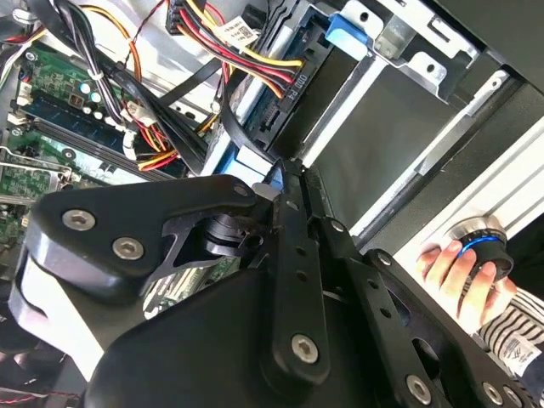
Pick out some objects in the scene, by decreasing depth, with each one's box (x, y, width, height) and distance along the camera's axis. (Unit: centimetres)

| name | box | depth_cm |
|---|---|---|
| green circuit board | [0, 128, 106, 118] | 32.1 |
| green circuit board | [20, 44, 78, 65] | 26.6 |
| multicolored cable bundle | [178, 0, 125, 99] | 14.2 |

